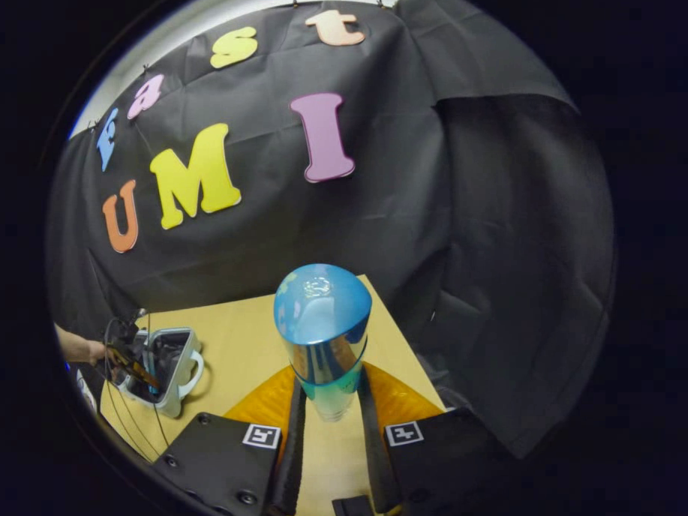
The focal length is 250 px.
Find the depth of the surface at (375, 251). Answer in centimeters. 84.3 centimeters
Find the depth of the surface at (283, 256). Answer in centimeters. 76.1 centimeters
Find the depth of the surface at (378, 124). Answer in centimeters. 66.0 centimeters
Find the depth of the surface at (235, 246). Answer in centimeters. 71.1 centimeters
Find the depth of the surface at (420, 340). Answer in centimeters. 124.5 centimeters
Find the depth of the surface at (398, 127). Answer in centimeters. 67.8 centimeters
